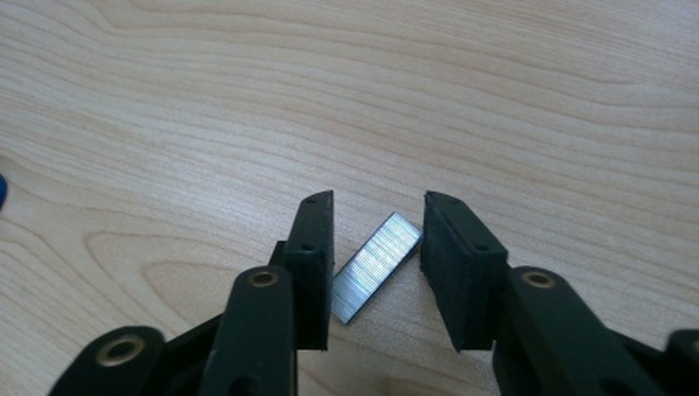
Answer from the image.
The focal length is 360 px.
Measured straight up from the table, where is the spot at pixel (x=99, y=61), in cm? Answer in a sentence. Relative to the table, the height of the spot at pixel (x=99, y=61) is 0.0 centimeters.
